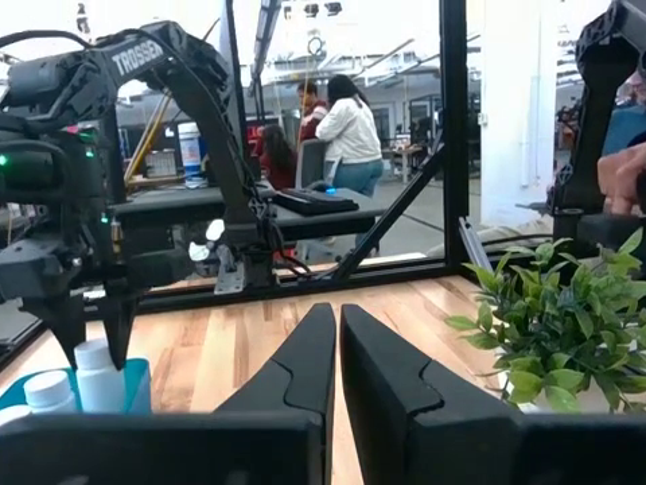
Need to know how much deeper pixel column 175, row 78 is than pixel column 384, row 376.
a) 0.497 m
b) 0.228 m
Answer: a
Need to know how much deeper pixel column 120, row 190 is than pixel column 376, row 340.
a) 1.968 m
b) 1.023 m
c) 0.532 m
d) 3.787 m
Answer: b
Need to know how much deeper pixel column 427, row 47 is than pixel column 343, row 464.
a) 3.733 m
b) 2.246 m
c) 1.352 m
d) 0.813 m
Answer: a
What is the direct line distance between pixel column 175, row 78 and pixel column 120, row 190?
a) 1.129 m
b) 0.640 m
Answer: b
How far from the camera would you say pixel column 94, row 272 is?
a) 0.352 m
b) 0.191 m
Answer: a
Pixel column 94, row 272 from pixel column 384, row 376, distance?
a) 0.170 m
b) 0.347 m
Answer: b
In the actual world, pixel column 343, row 464 is how far from pixel column 427, row 47?
a) 2.251 m
b) 4.340 m
Answer: b
